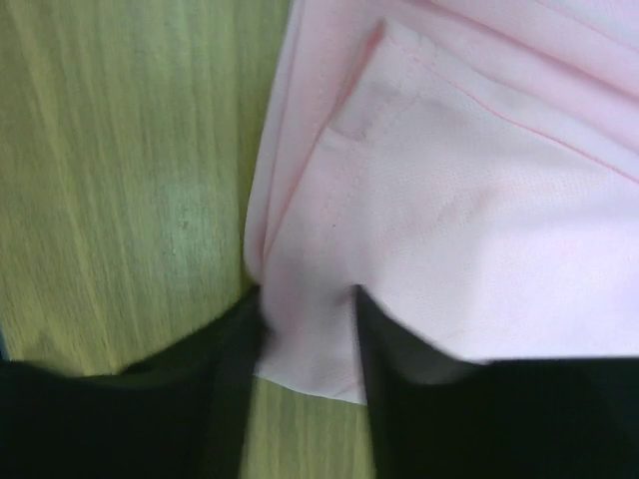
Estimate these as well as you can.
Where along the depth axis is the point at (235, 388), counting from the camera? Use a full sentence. The depth of the point at (235, 388) is 0.094 metres.
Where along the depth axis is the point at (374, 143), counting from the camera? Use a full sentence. The depth of the point at (374, 143) is 0.135 metres.
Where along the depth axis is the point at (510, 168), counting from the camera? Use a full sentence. The depth of the point at (510, 168) is 0.138 metres.
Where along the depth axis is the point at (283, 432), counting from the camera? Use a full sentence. The depth of the point at (283, 432) is 0.176 metres.
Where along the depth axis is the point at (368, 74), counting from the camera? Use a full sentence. The depth of the point at (368, 74) is 0.127 metres.
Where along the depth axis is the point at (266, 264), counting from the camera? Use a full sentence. The depth of the point at (266, 264) is 0.147 metres.
